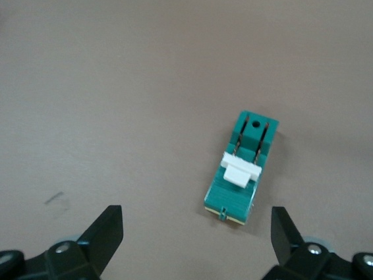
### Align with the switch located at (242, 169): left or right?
right

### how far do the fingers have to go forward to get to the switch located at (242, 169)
7.8 cm

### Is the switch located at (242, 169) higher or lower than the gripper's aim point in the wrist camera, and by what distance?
1.4 cm up

